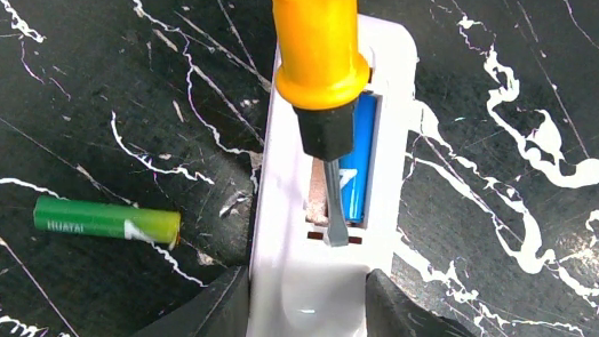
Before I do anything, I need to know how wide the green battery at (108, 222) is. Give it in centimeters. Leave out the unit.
1.0
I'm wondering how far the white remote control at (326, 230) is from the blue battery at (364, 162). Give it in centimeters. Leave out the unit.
2.6
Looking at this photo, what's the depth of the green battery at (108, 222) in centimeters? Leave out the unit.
14.3
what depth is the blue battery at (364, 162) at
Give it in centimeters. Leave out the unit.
15.1
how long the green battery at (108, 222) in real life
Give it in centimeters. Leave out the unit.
4.5
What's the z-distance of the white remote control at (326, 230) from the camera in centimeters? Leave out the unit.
14.9
